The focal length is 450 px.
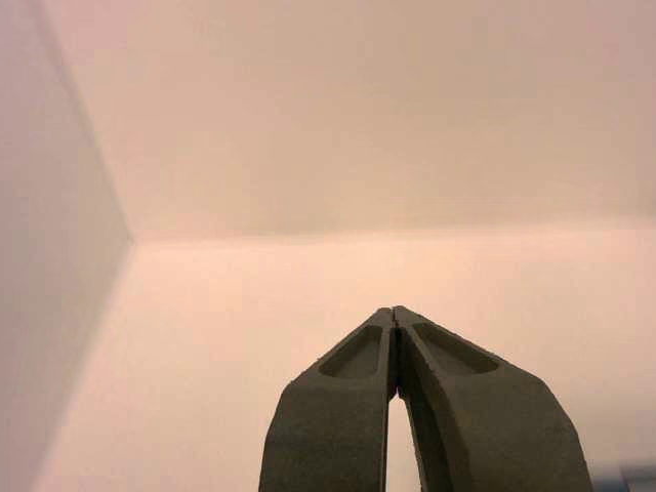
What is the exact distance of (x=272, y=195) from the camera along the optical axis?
1.890 feet

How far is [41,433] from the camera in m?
0.459

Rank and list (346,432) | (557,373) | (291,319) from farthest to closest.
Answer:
(291,319), (557,373), (346,432)

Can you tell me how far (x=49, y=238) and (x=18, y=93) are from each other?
14.0cm

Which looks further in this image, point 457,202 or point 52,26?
point 457,202

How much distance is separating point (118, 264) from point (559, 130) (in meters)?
0.570

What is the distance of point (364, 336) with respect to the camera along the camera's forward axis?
0.368 ft

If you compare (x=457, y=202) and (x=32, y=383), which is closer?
(x=32, y=383)

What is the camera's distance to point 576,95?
46.9cm

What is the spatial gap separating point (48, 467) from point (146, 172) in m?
0.329

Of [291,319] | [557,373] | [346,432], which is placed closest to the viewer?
[346,432]

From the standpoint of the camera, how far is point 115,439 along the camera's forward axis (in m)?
0.453

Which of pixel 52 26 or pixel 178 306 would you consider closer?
pixel 52 26

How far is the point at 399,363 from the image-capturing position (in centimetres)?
12.2

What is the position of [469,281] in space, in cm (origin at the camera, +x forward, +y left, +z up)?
(53.9, -17.7, -4.4)

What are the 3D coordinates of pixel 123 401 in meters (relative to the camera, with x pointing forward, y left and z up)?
(0.480, 0.213, -0.163)

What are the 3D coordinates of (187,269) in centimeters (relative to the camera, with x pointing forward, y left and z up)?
(60.9, 18.6, -3.1)

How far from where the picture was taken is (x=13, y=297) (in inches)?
16.83

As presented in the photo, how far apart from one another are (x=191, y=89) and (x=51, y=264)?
0.764 feet

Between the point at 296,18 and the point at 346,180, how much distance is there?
0.193 metres

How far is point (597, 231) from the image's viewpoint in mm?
583

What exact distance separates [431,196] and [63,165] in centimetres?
41.9

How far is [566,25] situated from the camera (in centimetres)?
42.3
